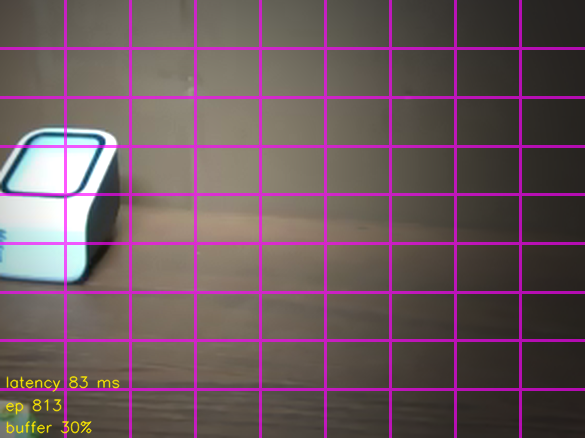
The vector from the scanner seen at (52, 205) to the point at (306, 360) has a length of 22.6 centimeters.
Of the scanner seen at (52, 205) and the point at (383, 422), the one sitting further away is the scanner seen at (52, 205).
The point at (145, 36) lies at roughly 59.8 centimeters from the camera.
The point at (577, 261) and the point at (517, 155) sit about 10.1 centimeters from each other.
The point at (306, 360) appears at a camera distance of 43.1 centimeters.
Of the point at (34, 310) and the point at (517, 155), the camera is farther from the point at (517, 155).
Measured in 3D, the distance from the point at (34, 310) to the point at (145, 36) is 27.1 centimeters.
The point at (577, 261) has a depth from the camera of 57.6 centimeters.
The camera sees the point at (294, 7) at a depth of 57.6 centimeters.
